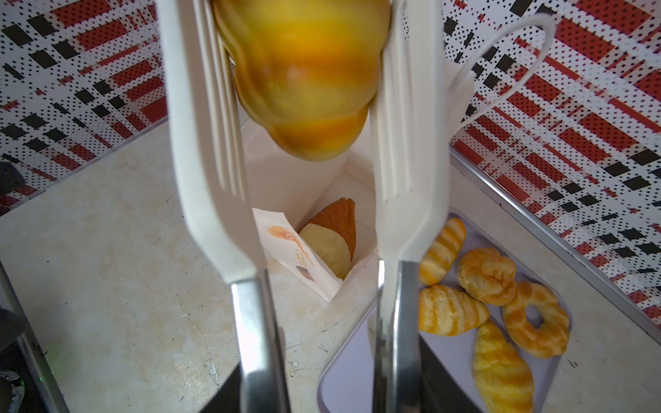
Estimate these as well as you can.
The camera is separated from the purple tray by 0.336 m.
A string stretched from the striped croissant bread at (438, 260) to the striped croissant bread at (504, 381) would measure 0.164 m.
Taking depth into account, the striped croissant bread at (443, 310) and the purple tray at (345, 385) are 0.176 m apart.
